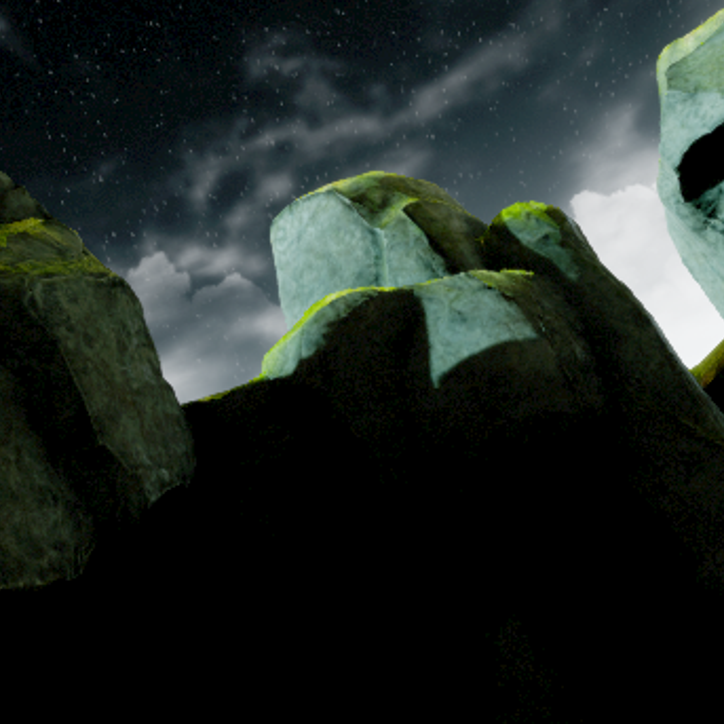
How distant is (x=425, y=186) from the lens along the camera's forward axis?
7.79m

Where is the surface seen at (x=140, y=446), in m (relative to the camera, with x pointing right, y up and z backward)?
(-1.33, -0.49, -4.45)

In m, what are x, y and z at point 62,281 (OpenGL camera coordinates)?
(-1.78, 0.52, -4.33)

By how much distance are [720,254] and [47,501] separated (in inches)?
308

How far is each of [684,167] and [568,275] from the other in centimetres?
286

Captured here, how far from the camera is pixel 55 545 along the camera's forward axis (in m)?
3.73

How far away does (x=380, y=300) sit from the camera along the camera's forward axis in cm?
569

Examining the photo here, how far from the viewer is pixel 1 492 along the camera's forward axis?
357 centimetres

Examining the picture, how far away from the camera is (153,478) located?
4440mm

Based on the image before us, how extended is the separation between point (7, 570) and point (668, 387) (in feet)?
16.1

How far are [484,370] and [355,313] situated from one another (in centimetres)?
119

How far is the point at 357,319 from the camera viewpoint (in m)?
5.68

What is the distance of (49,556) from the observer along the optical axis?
3657 millimetres

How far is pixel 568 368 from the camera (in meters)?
5.04

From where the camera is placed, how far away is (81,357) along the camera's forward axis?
4.21 metres

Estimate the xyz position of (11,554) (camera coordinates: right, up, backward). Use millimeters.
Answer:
(-1577, -854, -3455)
